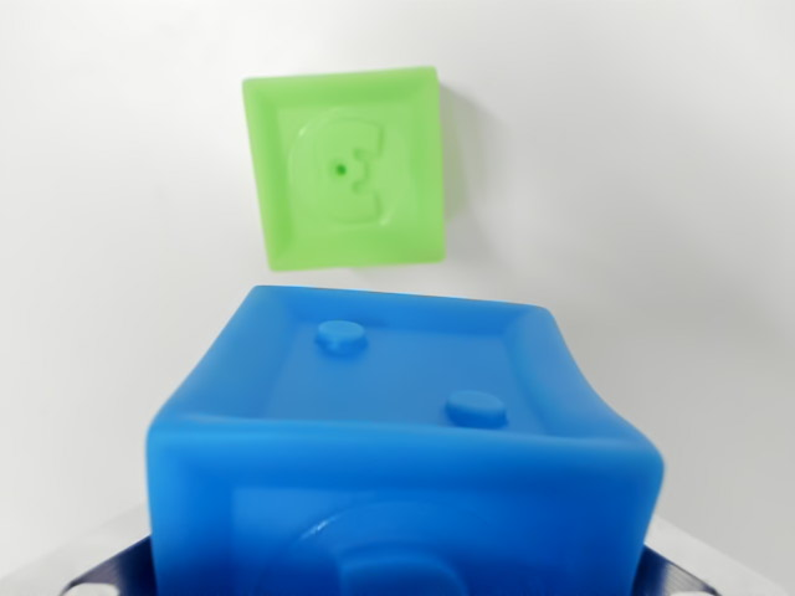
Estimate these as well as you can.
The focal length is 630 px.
Operator: How far should the jaws open to grab the green cube?
Robot: roughly 56 mm
Operator: I'd like the distance from the camera to the green cube.
Robot: 186 mm or so.
